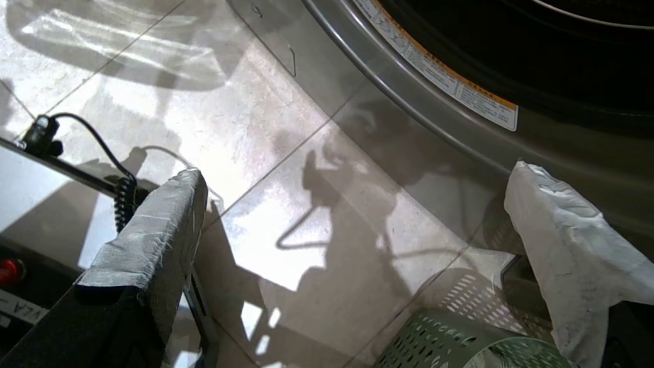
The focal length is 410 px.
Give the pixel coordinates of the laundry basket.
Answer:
(456, 367)

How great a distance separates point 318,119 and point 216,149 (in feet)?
0.57

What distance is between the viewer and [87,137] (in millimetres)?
674

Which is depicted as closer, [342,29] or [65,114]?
[342,29]

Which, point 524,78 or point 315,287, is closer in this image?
point 524,78

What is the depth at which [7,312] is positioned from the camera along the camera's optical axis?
1.388 ft

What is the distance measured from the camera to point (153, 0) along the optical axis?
2.259 ft

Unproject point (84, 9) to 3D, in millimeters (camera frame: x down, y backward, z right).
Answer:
(-295, -692, -411)

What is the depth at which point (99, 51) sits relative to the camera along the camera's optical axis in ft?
2.25

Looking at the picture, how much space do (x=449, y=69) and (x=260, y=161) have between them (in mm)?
383

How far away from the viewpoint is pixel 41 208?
437mm

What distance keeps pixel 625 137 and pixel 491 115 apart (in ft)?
0.33

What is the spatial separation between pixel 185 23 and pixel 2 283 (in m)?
0.47

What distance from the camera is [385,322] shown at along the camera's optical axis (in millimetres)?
663

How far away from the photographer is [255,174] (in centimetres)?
66.8

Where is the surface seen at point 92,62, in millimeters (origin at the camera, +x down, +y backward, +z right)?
(-203, -684, -393)

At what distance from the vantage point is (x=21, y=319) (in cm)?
42.4

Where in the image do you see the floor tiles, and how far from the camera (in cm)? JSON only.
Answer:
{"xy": [272, 123], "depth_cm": 67.5}
